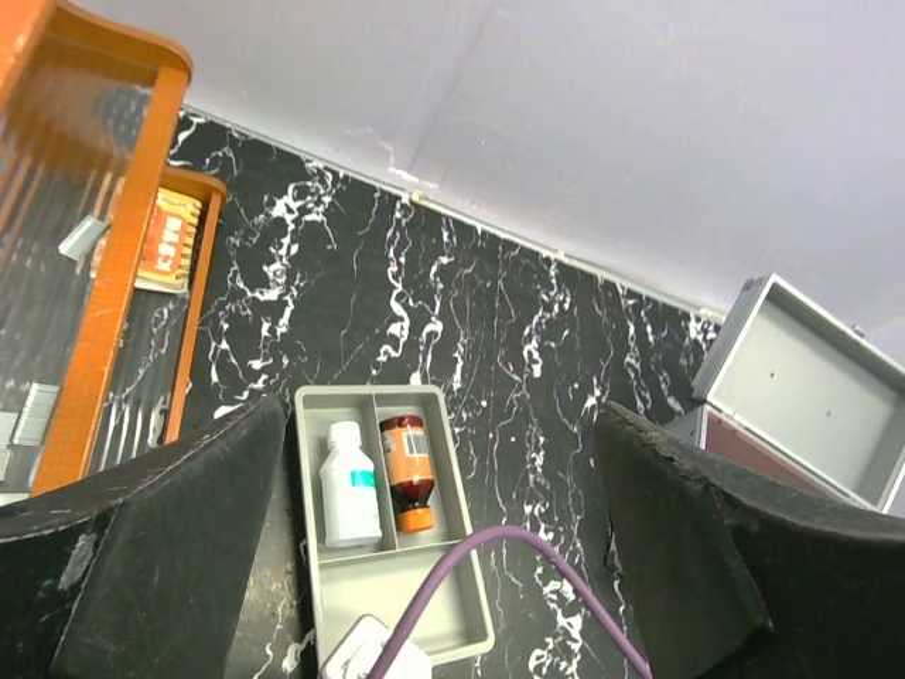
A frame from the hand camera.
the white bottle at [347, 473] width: 43 millimetres
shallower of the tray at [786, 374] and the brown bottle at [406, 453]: The brown bottle
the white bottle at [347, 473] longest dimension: 104 millimetres
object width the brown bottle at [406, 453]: 38 millimetres
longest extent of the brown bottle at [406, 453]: 99 millimetres
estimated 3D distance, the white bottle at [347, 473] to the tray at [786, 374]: 508 millimetres
